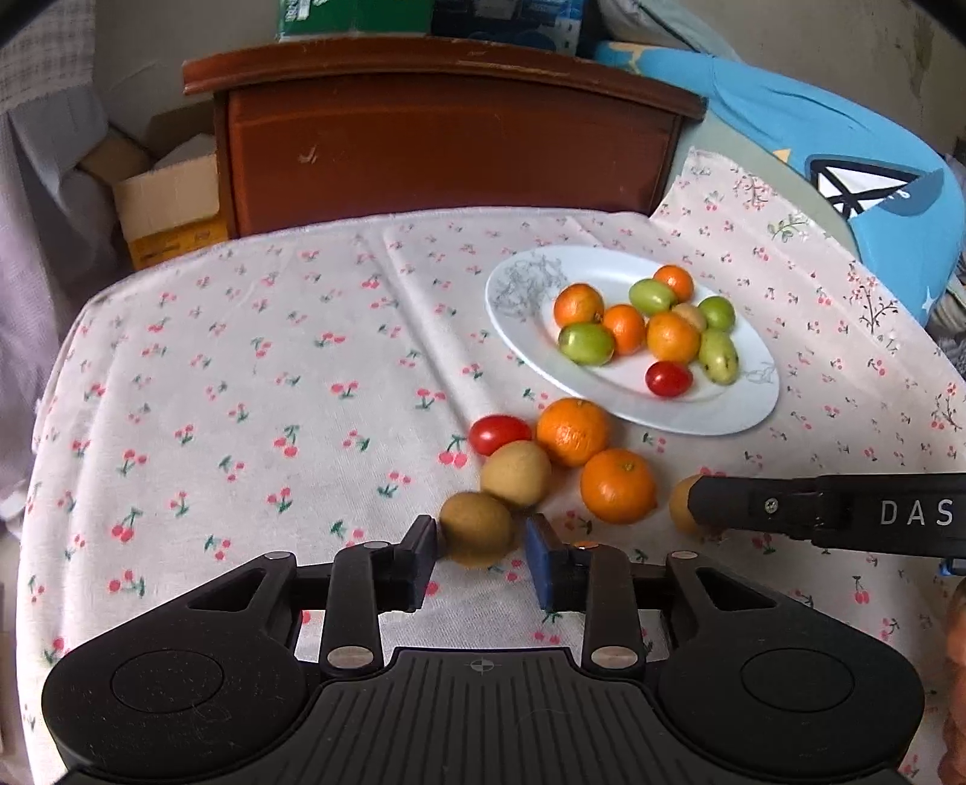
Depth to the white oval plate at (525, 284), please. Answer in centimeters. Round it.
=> ~30 cm
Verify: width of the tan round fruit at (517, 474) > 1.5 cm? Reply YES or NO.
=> YES
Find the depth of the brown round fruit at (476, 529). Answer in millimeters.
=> ~154 mm
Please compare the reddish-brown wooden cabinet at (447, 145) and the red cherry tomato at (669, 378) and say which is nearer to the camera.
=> The red cherry tomato
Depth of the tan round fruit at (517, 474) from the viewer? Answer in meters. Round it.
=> ~0.17 m
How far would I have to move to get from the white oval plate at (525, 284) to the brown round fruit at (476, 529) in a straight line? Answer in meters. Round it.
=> ~0.20 m
